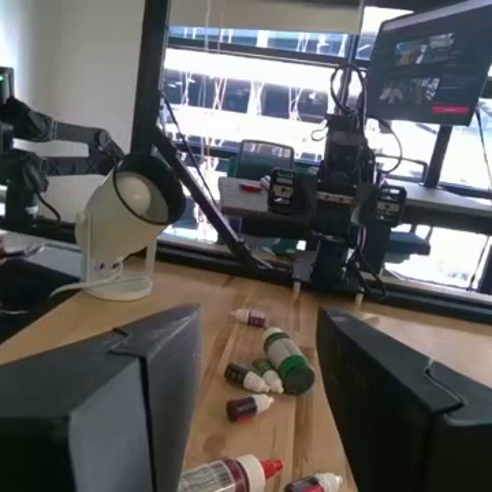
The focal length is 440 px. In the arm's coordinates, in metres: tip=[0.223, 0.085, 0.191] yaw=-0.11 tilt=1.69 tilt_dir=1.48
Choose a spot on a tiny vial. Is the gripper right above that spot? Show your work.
Tiny vial: at (246, 407)
Where the gripper would land: below the image
Gap right in the image ≈ 0.034 m
Gap up in the image ≈ 0.258 m
Image right, in the arm's axes = (cos(yaw), sin(yaw)) = (cos(-0.11), sin(-0.11)) = (0.994, -0.110)
Image up, in the arm's axes = (-sin(yaw), cos(yaw)) = (0.110, 0.994)
Move = gap right * image right + gap up * image up = 0.034 * (0.994, -0.110) + 0.258 * (0.110, 0.994) = (0.062, 0.253) m
Goal = tip + move = (0.223, 0.085) + (0.062, 0.253) = (0.285, 0.338) m
Distance to move = sqrt(0.062^2 + 0.253^2) = 0.260 m
Lined up (within 0.02 m)? 0.260 >= 0.02, so no
